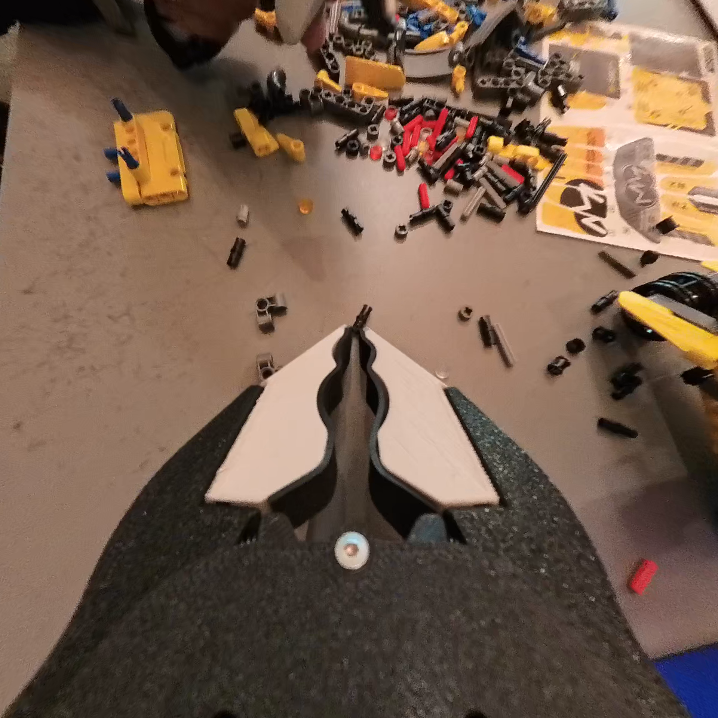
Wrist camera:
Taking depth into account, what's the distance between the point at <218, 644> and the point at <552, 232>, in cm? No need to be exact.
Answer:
22 cm
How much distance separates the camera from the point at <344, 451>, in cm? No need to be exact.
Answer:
14 cm
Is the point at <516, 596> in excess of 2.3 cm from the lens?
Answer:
Yes
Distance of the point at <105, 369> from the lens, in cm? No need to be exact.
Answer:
15 cm
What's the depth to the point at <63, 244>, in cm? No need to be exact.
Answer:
16 cm
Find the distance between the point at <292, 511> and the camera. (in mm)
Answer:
67 mm
